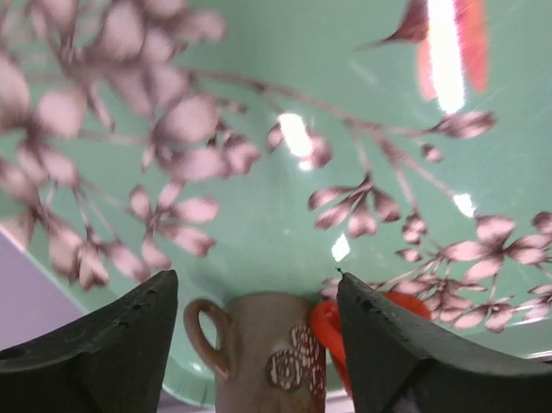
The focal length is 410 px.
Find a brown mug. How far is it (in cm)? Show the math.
Position in the image: (266, 361)
Edges: (212, 370), (325, 370)
Size in pixels = 325 - 212 = 113 px
Physical size: about 6.0 cm
Depth = focal length * physical size / size in pixels = 410 * 6.0 / 113 = 21.8 cm
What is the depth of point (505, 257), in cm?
21.4
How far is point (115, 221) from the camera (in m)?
0.202
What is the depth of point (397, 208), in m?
0.194
